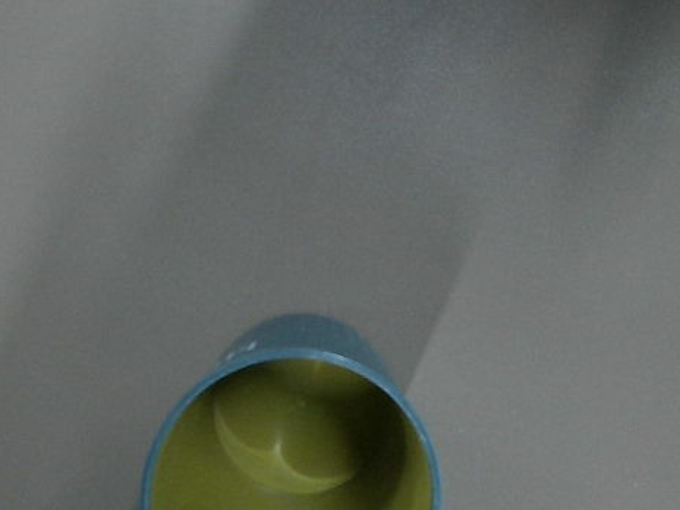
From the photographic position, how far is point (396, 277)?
0.288m

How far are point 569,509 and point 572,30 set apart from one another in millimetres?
206

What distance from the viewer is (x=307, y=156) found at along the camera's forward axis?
0.283m

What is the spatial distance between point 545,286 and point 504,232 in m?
0.029

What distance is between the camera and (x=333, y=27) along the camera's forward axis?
28.2cm

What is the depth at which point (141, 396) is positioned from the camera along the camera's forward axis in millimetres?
284

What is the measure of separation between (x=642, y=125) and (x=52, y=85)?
25.1 cm

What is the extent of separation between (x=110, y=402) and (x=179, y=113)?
0.123 meters

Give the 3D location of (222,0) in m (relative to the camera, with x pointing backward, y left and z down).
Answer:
(-0.278, 0.049, -0.106)

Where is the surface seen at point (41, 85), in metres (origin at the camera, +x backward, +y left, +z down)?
(-0.276, 0.123, -0.070)

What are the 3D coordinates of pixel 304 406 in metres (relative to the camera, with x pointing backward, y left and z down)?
(-0.286, 0.015, 0.063)

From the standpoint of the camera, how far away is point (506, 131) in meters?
0.288

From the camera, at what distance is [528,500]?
11.64 inches

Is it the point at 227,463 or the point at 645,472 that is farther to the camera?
the point at 645,472

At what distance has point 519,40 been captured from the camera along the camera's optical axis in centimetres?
28.6

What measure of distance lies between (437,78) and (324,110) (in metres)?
0.050

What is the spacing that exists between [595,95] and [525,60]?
34mm

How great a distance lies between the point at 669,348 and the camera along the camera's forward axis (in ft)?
0.973

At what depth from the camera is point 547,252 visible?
0.291 metres
